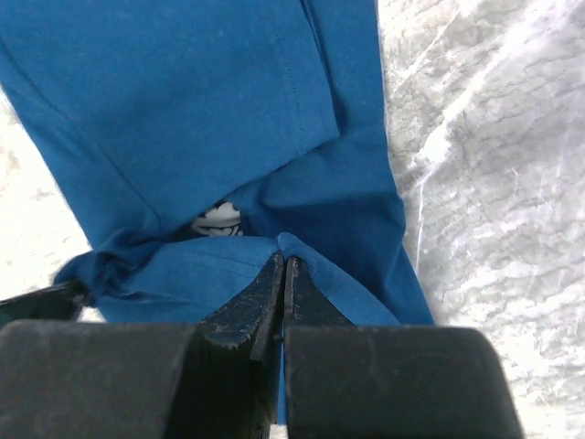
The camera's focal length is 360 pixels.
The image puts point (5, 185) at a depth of 28.3 cm.
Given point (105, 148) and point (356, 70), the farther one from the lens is point (105, 148).
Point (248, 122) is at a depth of 21.6 cm.
